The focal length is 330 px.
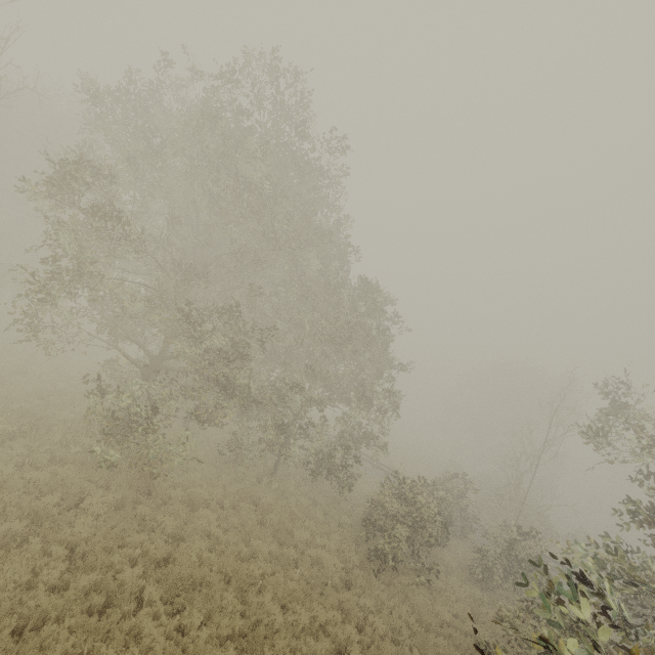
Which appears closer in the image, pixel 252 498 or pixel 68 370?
pixel 252 498

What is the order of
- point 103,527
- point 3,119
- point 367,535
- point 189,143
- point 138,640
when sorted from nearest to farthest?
1. point 138,640
2. point 103,527
3. point 189,143
4. point 367,535
5. point 3,119

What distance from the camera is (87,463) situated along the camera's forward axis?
11.5 m

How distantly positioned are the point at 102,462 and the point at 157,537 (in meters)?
2.72

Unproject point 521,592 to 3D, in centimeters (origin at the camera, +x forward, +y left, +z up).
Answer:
(1558, -923, -1258)

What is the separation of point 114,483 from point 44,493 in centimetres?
190

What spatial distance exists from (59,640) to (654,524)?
13315mm

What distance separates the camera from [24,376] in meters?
16.1

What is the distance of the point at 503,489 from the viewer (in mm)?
26656

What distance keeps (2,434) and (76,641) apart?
329 inches

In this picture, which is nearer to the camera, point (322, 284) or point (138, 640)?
point (138, 640)

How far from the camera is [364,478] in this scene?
2300cm

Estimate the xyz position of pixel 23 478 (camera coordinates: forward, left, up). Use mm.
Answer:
(9945, 9246, -4584)

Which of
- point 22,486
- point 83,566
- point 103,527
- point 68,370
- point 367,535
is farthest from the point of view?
point 68,370

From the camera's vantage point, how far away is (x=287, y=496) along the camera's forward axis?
607 inches

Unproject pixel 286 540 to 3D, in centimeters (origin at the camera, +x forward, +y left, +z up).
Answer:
(1212, 153, -790)

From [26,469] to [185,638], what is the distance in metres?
7.17

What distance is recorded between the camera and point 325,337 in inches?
555

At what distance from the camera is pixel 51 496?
29.9 ft

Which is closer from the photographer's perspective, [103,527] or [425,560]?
[103,527]

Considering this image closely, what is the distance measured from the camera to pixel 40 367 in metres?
17.3
